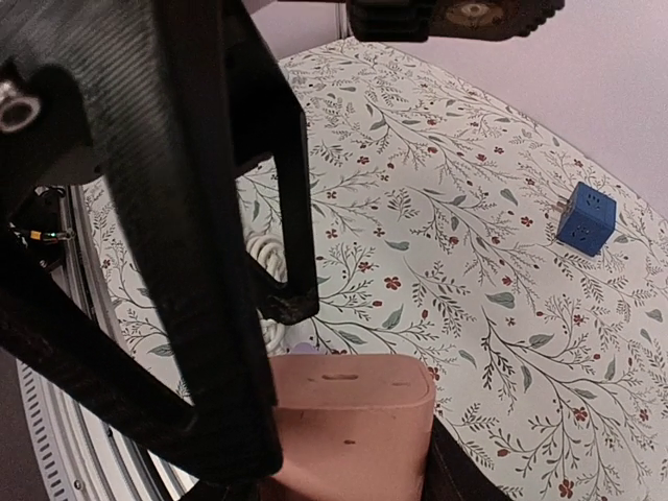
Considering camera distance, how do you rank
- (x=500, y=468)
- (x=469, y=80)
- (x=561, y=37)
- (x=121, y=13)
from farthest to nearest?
(x=469, y=80), (x=561, y=37), (x=500, y=468), (x=121, y=13)

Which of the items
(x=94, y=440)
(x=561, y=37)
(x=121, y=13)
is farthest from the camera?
(x=561, y=37)

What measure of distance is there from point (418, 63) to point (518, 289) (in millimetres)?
543

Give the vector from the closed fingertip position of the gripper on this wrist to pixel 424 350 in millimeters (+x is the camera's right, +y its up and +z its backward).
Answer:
(84, -44, -231)

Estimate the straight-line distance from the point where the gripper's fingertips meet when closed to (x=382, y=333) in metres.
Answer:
0.25

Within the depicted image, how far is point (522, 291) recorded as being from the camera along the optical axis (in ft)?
1.16

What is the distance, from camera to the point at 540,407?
10.93 inches

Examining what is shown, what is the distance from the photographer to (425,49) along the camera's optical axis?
65.7 cm

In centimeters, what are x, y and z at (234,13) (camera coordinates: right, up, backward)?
(-2.3, 5.4, -6.8)

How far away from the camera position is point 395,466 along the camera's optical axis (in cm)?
6.8

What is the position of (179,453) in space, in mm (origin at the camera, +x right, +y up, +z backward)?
(-25, -33, -47)

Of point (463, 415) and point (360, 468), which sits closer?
point (360, 468)

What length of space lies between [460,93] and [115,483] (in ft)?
2.52

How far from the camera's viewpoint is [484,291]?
0.36 metres

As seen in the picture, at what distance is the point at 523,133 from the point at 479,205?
211 millimetres

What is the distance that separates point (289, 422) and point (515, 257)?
0.38m

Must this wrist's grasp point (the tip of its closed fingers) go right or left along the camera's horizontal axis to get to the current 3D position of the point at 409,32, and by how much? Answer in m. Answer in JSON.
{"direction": "right", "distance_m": 0.019}

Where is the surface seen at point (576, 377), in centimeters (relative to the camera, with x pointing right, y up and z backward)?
(24.6, -13.1, -28.9)

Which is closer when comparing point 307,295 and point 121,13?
point 121,13

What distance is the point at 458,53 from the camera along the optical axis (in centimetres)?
59.7

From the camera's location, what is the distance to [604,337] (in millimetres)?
309

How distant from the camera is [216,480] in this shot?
51 millimetres

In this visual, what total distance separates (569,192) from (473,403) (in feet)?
1.12

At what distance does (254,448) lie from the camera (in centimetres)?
4.8

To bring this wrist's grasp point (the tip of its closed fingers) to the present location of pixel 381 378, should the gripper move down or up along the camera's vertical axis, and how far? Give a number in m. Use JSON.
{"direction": "up", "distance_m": 0.023}

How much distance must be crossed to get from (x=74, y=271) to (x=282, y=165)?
17.49 inches

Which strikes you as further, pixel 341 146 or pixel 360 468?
pixel 341 146
